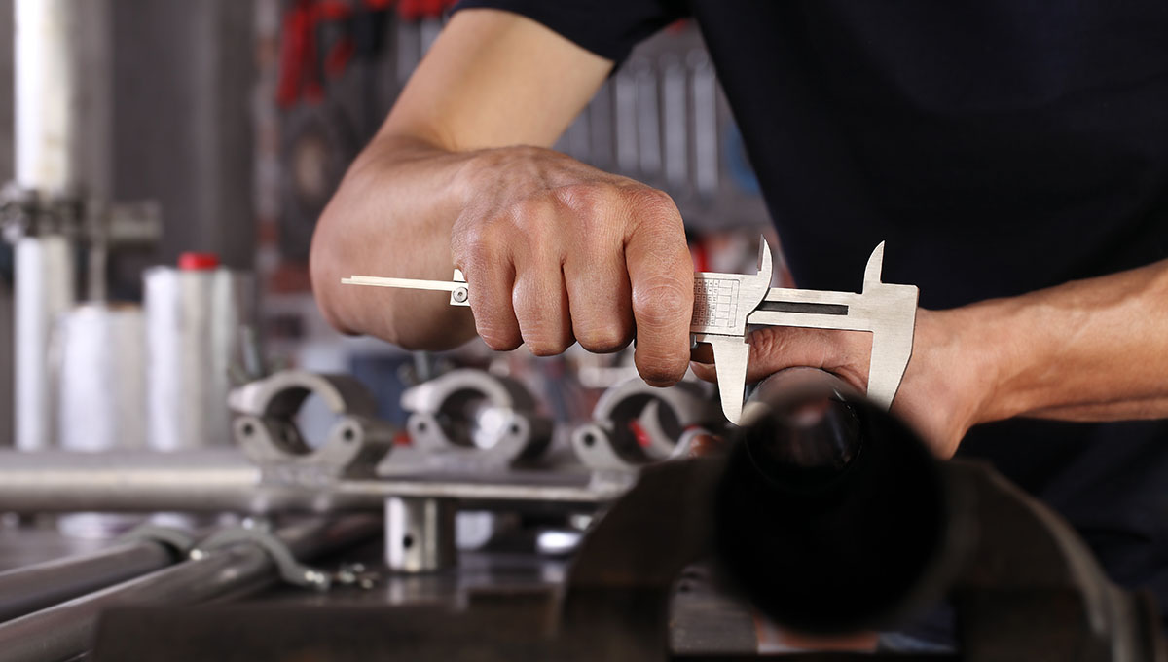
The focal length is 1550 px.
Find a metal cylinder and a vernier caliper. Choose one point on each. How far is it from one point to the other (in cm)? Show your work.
Metal cylinder: at (831, 509), depth ≈ 55.7 cm
Vernier caliper: at (771, 310), depth ≈ 68.1 cm
Difference across the image ≈ 7.4 cm
Depth difference = 68.1 - 55.7 = 12.4 cm
Straight-line distance = √(difference across the image² + depth difference²) = √(7.4² + 12.4²) = 14.4 cm
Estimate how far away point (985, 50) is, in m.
1.002
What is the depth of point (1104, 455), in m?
0.988
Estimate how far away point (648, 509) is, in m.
0.517
